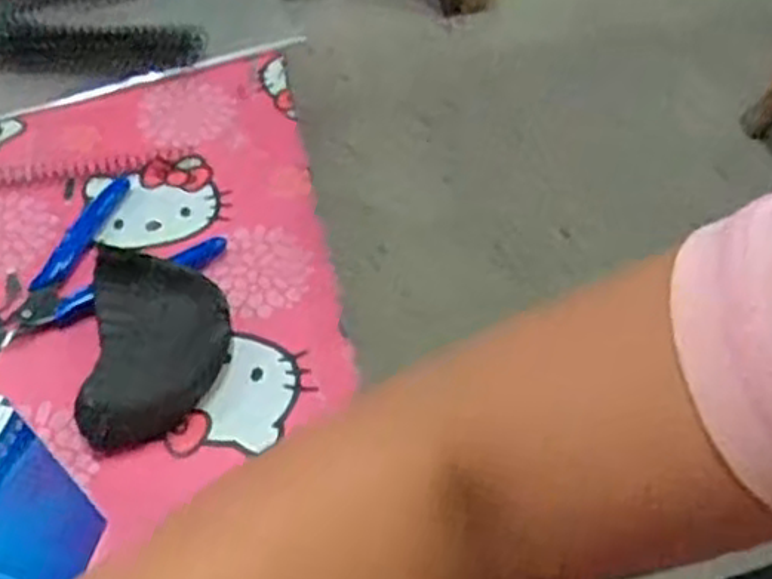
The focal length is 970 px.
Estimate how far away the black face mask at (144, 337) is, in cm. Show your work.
Edges: (114, 247), (114, 454)
Actual span parallel to the image plane ≈ 10.0 cm
Apparent span = 454 - 247 = 207 px
Distance from the camera = focal length · actual span / apparent span = 970 · 10.0 / 207 = 46.9 cm
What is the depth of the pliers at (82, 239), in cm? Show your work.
Edges: (4, 338), (226, 248)
Actual span parallel to the image plane ≈ 12.9 cm
Apparent span = √((226 - 4)² + (338 - 248)²) = 240 px
Distance from the camera = focal length · actual span / apparent span = 970 · 12.9 / 240 = 52.1 cm
